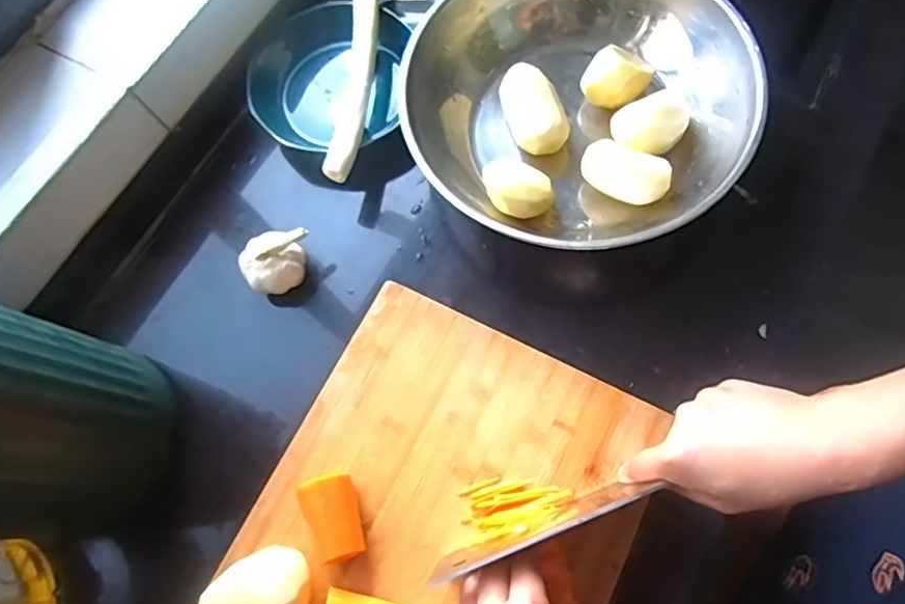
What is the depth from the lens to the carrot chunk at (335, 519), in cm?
43.9
